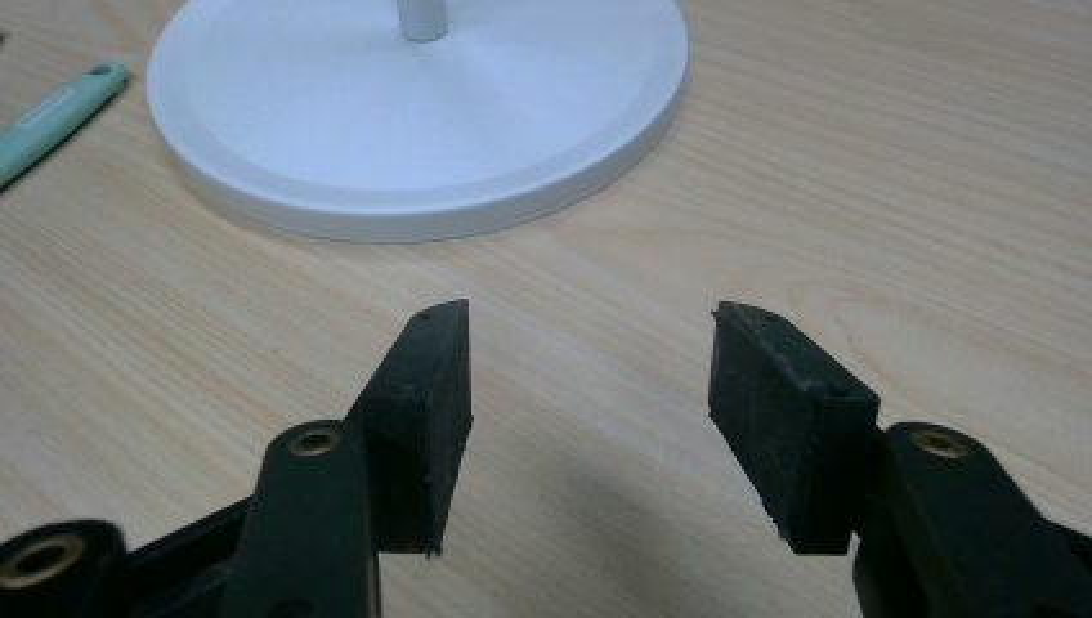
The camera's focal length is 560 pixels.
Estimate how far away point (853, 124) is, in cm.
20.9
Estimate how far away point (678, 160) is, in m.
0.197
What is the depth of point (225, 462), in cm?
13.6
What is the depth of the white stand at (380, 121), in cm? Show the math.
True size ~ 17.7 cm
Edges: (155, 121), (668, 121)
Size in pixels = 668 - 155 = 513 px
Distance = focal length * true size / size in pixels = 560 * 17.7 / 513 = 19.3 cm
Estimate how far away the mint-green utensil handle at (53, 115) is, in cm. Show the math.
True size ~ 1.4 cm
Edges: (43, 102), (68, 134)
Size in pixels = sqrt((68 - 43)**2 + (134 - 102)**2) = 41 px
Distance = focal length * true size / size in pixels = 560 * 1.4 / 41 = 19.1 cm
